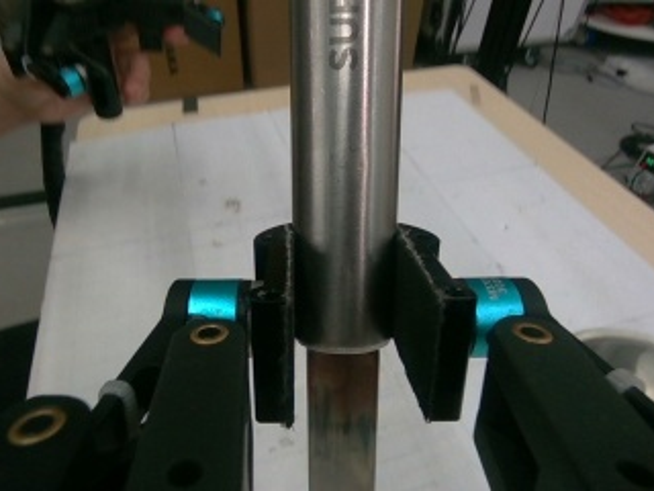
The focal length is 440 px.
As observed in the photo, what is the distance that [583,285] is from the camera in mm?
381

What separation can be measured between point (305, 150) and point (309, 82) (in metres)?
0.013

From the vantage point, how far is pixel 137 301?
0.348 meters

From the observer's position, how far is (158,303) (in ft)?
1.142

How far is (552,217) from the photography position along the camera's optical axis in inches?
17.42

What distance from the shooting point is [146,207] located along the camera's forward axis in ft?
1.414

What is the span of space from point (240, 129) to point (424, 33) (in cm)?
175.8

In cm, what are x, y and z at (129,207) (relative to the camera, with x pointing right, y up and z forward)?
(-19.8, 3.8, 43.0)

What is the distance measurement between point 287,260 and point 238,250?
0.317m

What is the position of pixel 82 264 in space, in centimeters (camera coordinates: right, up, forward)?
(-21.5, -1.7, 37.4)

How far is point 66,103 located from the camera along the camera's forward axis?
361mm

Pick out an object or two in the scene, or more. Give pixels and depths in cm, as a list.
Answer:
- handle [344, 162]: 8.7 cm

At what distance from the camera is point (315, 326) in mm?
93

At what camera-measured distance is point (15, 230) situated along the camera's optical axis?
4.402 ft

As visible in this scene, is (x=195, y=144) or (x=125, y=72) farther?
(x=195, y=144)

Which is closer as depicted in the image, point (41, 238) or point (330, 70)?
point (330, 70)

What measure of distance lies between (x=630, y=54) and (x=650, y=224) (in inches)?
99.48

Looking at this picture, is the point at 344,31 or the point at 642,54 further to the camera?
the point at 642,54
